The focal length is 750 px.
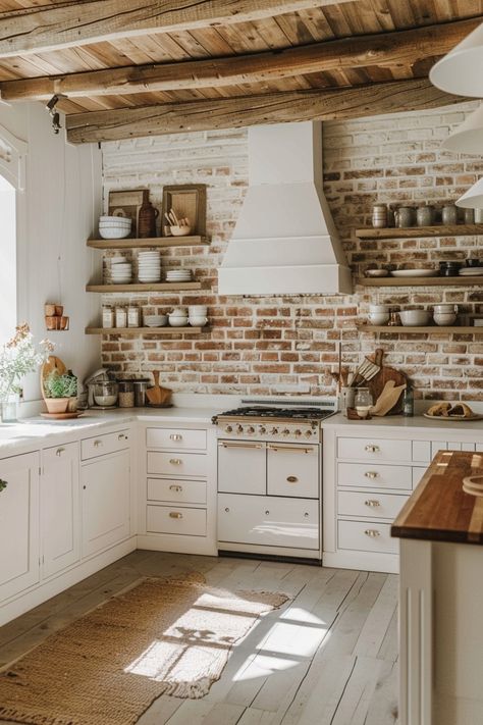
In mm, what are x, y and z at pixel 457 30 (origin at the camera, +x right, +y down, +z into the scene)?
(1090, -1681, 3783)

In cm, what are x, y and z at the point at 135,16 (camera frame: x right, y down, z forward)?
(-51, -165, 356)

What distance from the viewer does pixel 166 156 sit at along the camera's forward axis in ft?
18.4

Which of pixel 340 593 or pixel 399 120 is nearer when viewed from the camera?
pixel 340 593

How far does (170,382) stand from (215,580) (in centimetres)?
174

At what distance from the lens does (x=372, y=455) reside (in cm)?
454

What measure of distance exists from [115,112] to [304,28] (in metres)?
1.85

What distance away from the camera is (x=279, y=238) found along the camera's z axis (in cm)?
498

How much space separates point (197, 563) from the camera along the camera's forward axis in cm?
475

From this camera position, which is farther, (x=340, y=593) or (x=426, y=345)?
(x=426, y=345)

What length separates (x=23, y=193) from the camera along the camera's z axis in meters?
4.87

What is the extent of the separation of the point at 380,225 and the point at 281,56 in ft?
4.40

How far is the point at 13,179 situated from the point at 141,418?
5.71 ft

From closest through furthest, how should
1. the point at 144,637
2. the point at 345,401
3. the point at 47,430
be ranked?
the point at 144,637
the point at 47,430
the point at 345,401

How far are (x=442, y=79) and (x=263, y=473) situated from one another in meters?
3.15

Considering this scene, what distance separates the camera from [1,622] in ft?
12.1

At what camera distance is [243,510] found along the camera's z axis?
4.81m

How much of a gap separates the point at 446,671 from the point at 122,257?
436cm

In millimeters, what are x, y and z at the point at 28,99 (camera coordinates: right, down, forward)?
(-1327, -1634, 4648)

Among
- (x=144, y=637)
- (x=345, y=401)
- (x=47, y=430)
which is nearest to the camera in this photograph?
(x=144, y=637)

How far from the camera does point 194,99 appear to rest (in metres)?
5.10

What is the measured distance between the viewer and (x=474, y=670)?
1969mm

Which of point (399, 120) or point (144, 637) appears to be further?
point (399, 120)
